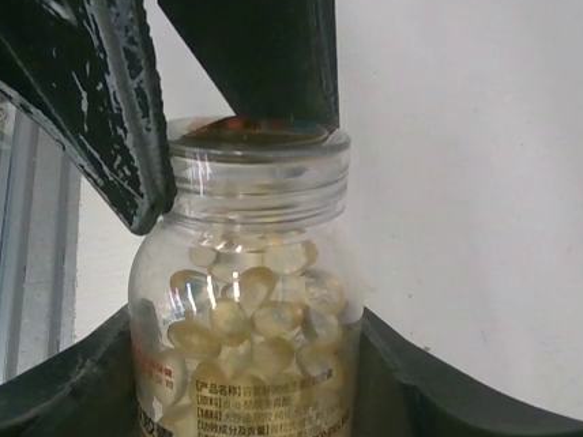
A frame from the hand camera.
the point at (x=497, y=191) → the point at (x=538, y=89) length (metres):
0.096
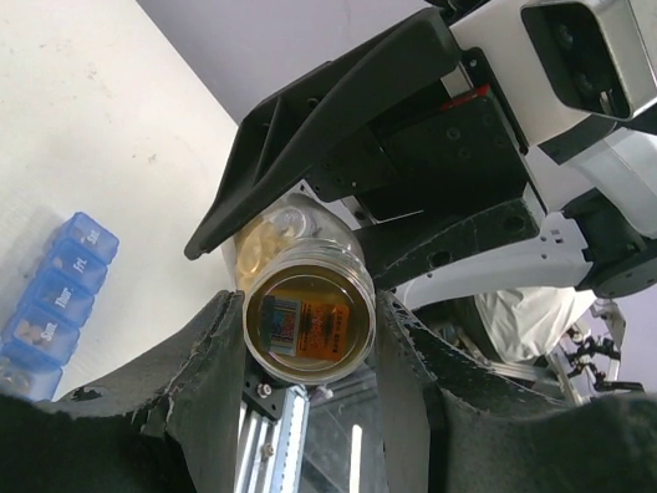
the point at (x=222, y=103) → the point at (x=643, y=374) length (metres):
3.079
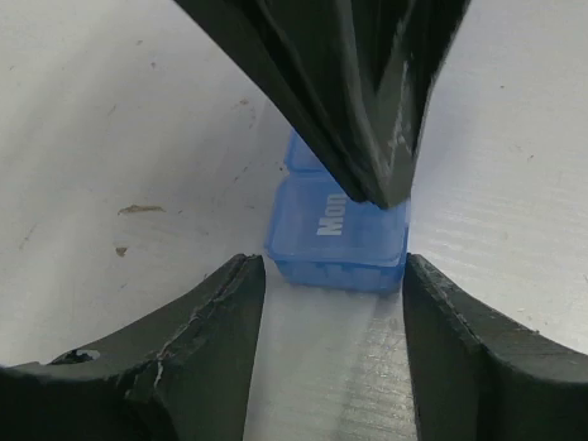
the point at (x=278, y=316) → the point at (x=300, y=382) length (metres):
0.021
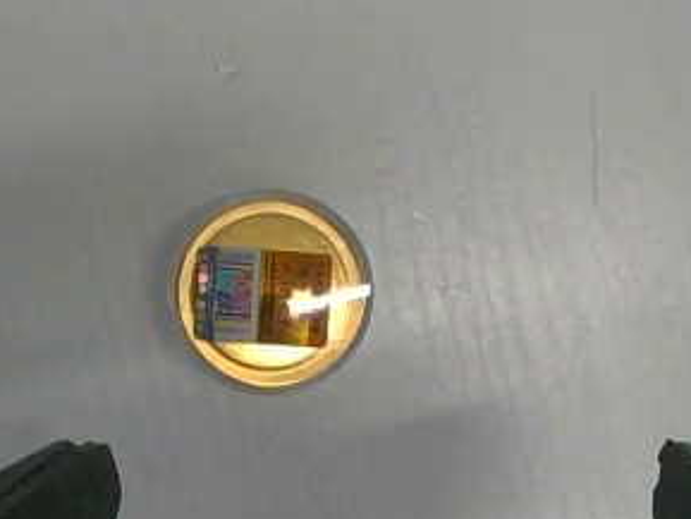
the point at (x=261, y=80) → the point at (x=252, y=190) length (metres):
0.022
